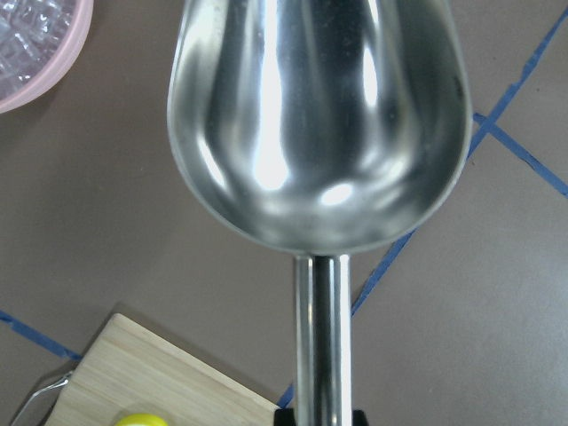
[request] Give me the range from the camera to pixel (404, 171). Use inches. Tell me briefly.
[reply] The z-distance from the camera to pixel (404, 171) is 5.4 in.
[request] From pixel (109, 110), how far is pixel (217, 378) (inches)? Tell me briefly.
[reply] Going straight from pixel (109, 110) to pixel (217, 378) covers 10.0 in.
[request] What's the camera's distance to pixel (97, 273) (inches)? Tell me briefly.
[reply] From the lens, pixel (97, 273) is about 14.2 in away.
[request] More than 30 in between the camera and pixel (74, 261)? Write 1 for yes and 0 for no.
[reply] 0
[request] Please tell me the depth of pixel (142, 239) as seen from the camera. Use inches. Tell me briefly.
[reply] Pixel (142, 239) lies at roughly 14.3 in from the camera.
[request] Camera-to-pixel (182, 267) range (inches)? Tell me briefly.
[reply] Pixel (182, 267) lies at roughly 14.6 in from the camera.
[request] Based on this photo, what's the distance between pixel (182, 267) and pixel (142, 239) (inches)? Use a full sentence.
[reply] A string stretched from pixel (182, 267) to pixel (142, 239) would measure 1.7 in.
